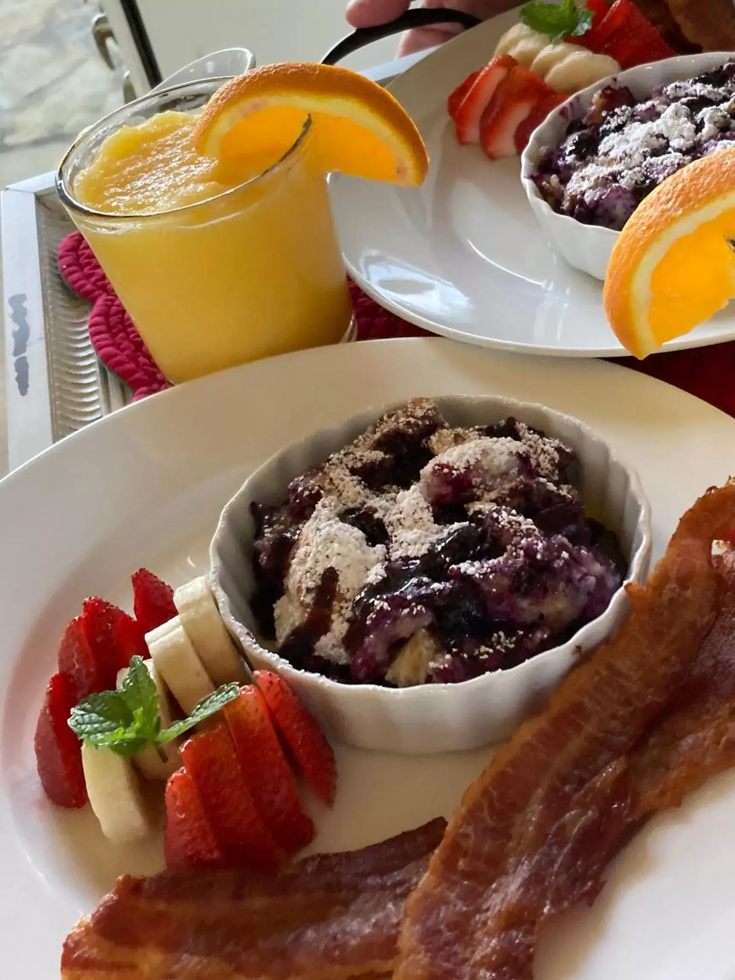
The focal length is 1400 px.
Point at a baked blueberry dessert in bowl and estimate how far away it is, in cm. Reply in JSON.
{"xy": [431, 566], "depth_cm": 36.2}
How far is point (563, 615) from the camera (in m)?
0.36
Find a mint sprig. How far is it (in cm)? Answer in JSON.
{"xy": [137, 713], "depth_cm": 35.5}
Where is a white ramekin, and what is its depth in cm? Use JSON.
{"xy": [433, 701], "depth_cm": 34.8}
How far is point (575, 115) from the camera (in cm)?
52.8
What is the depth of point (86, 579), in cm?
43.3
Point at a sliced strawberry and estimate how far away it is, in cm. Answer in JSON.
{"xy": [268, 770], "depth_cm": 34.7}
